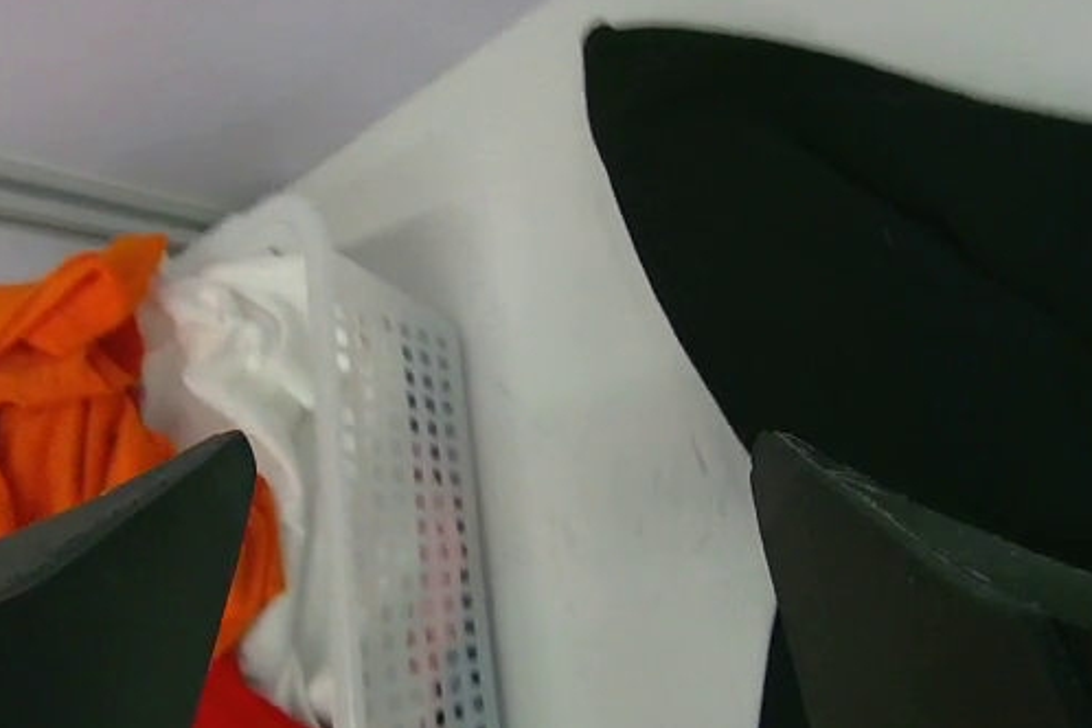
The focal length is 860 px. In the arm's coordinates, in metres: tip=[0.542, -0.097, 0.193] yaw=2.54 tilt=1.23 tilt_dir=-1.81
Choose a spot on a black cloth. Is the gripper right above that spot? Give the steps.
Black cloth: pixel (893, 314)
Where the gripper would land: (894, 480)
Gap right in the picture ≈ 0.016 m
Gap up in the picture ≈ 0.046 m
Picture right, in the arm's axes = (cos(yaw), sin(yaw)) = (cos(2.54), sin(2.54)) = (-0.824, 0.566)
Picture up, in the arm's axes = (-sin(yaw), cos(yaw)) = (-0.566, -0.824)
Move = gap right × picture right + gap up × picture up = 0.016 × (-0.824, 0.566) + 0.046 × (-0.566, -0.824) = (-0.039, -0.029) m
New position = tip + move = (0.542, -0.097) + (-0.039, -0.029) = (0.503, -0.126) m
Length of the move = √((-0.039)² + (-0.029)²) = 0.049 m
Lined up (within 0.02 m)? 0.049 ≥ 0.02, so no
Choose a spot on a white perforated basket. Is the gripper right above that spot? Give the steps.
White perforated basket: pixel (397, 490)
Where the gripper would land: (894, 480)
Gap right in the picture ≈ -0.168 m
Gap up in the picture ≈ 0.000 m
Picture right, in the arm's axes = (cos(yaw), sin(yaw)) = (cos(2.54), sin(2.54)) = (-0.824, 0.566)
Picture up, in the arm's axes = (-sin(yaw), cos(yaw)) = (-0.566, -0.824)
Move = gap right × picture right + gap up × picture up = -0.168 × (-0.824, 0.566) + 0.000 × (-0.566, -0.824) = (0.138, -0.095) m
New position = tip + move = (0.542, -0.097) + (0.138, -0.095) = (0.680, -0.192) m
Length of the move = √(0.138² + (-0.095)²) = 0.168 m
Lined up (within 0.02 m)? 0.168 ≥ 0.02, so no
